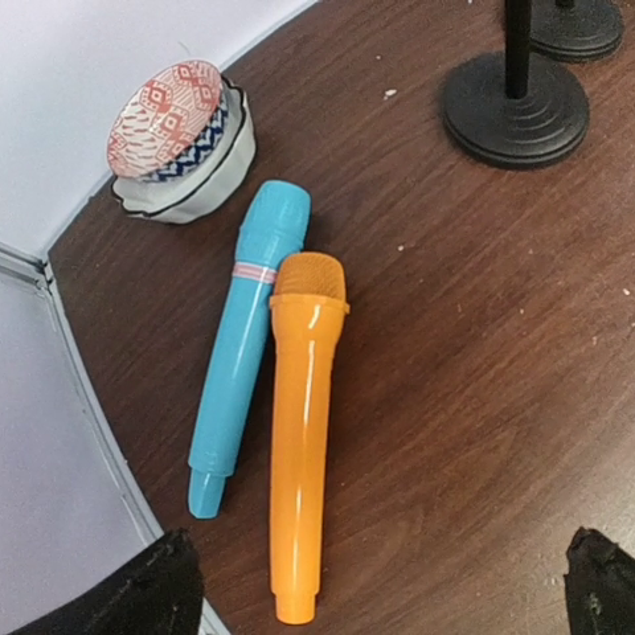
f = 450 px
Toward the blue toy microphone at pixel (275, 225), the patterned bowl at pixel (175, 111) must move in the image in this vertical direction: down.
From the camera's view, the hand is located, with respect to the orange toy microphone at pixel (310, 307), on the right.
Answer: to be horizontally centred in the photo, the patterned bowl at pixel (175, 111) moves right.
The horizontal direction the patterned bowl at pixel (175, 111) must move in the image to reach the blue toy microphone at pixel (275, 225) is right.
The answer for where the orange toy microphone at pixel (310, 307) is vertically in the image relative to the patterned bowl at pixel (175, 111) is down.
